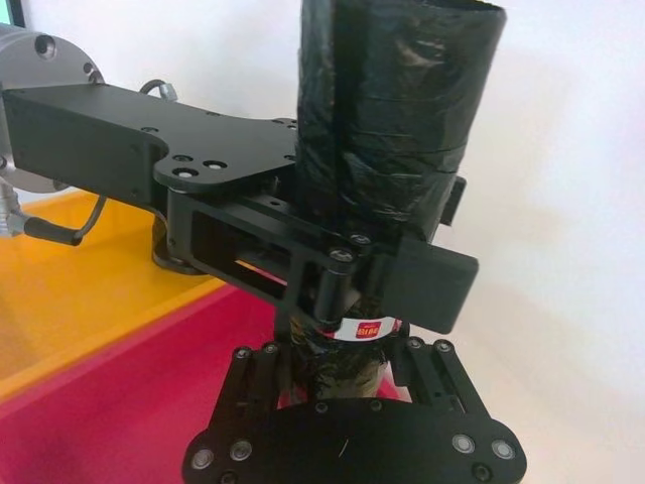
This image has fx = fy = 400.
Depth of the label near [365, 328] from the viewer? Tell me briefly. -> Depth: 13.3 centimeters.
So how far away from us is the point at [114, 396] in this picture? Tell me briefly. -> 31.0 centimeters or so.
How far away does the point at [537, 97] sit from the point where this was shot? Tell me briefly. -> Estimated at 19.8 centimeters.
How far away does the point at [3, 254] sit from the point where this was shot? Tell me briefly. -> 36.5 centimeters from the camera.
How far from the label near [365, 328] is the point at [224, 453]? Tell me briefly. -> Roughly 5.7 centimeters.
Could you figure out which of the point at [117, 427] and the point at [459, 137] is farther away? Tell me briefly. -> The more distant is the point at [117, 427].
